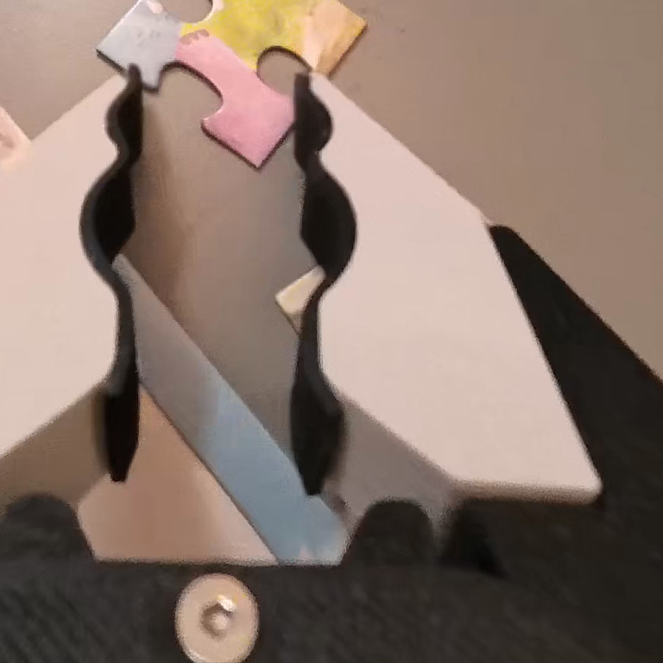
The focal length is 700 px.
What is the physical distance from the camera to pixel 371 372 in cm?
7.8

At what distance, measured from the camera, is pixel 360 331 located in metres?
0.082

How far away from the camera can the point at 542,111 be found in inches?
6.52

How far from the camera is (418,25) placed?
0.160 meters

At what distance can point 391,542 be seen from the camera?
66 mm
